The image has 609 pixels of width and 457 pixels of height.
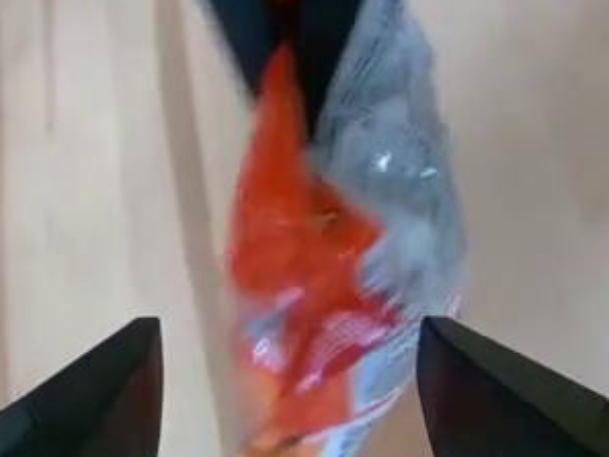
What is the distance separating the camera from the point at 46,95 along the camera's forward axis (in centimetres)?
33.6

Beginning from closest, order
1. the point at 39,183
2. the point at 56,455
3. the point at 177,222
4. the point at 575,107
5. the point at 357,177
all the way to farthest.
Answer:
the point at 56,455, the point at 357,177, the point at 575,107, the point at 177,222, the point at 39,183

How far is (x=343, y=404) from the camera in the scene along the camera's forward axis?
121mm

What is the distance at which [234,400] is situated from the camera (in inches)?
10.07

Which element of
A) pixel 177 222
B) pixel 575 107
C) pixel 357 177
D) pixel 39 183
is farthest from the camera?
pixel 39 183

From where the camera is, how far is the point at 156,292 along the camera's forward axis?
28.2cm

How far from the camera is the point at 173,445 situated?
262mm

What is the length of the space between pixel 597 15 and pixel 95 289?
0.744 ft

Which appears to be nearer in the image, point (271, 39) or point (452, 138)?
point (271, 39)

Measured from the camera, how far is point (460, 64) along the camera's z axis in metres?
0.254

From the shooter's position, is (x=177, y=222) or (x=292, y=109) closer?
(x=292, y=109)

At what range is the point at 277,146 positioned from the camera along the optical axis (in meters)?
0.120

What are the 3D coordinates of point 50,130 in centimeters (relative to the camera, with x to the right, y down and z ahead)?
(-13.1, -5.1, 32.9)

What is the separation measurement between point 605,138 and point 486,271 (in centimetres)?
5.8

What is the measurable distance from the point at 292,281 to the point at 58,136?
25.4cm

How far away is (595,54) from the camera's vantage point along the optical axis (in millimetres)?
236

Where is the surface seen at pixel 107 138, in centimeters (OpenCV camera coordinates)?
(-9.6, -4.4, 31.3)

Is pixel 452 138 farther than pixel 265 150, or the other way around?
pixel 452 138

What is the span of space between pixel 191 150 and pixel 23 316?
0.383ft

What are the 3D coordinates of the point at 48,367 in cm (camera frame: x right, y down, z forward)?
(-11.9, 6.5, 29.5)

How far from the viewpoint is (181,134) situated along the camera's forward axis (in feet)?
0.969

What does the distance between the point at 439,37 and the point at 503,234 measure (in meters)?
0.081

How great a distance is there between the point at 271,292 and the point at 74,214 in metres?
0.226
